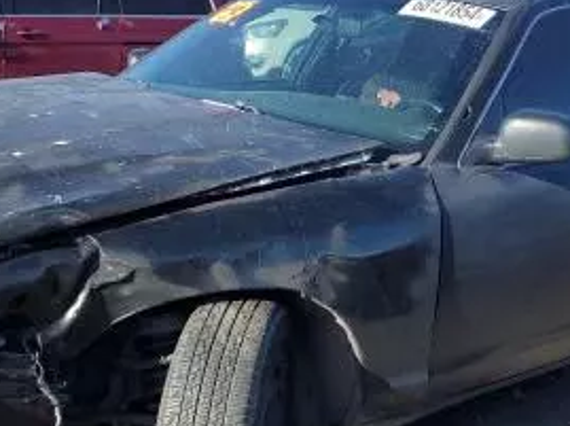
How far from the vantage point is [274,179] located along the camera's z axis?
9.53 feet

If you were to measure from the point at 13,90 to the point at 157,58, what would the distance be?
26.2 inches

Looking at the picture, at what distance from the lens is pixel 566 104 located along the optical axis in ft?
12.0

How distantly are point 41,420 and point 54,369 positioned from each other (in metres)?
0.12

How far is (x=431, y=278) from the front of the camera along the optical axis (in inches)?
122

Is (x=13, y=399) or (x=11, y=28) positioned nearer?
(x=13, y=399)

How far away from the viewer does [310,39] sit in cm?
395

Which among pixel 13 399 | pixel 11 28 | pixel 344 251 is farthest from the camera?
pixel 11 28

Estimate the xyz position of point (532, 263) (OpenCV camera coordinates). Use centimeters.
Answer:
(80, 17, 341)

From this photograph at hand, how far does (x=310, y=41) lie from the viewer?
3.94 metres

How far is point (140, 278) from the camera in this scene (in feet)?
8.45

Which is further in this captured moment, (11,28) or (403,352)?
(11,28)

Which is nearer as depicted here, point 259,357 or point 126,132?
point 259,357

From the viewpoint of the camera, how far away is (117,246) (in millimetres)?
2564

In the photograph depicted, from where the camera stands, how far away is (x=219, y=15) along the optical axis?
4.49m

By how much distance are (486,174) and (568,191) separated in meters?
0.40

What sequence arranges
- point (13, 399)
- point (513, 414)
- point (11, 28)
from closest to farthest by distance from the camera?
point (13, 399), point (513, 414), point (11, 28)

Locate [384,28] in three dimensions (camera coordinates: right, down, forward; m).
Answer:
(0.35, -0.65, 3.77)

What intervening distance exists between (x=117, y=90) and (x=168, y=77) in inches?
9.2

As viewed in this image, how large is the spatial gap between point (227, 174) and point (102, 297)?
524 millimetres

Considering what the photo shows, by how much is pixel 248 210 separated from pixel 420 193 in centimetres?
60

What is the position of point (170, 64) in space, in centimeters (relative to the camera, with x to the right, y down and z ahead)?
(-46, -60, 427)

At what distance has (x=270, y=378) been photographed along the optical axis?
2.74 m
